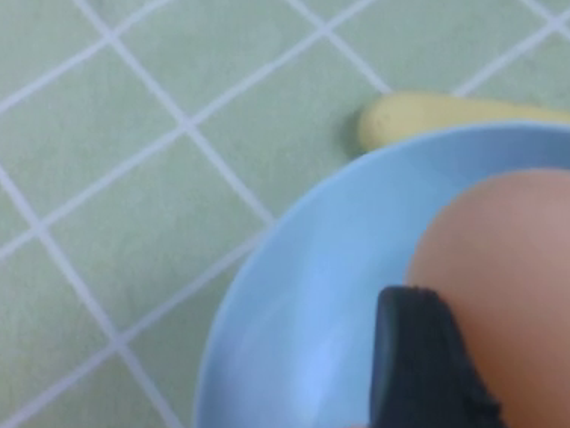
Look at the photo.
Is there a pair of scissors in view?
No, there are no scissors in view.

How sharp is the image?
Somewhat blurry

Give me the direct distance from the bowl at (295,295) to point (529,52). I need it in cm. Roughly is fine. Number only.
11

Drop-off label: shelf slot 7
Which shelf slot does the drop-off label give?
Slot 7

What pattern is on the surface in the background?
It has a grid of pale lines crossing a light green surface.

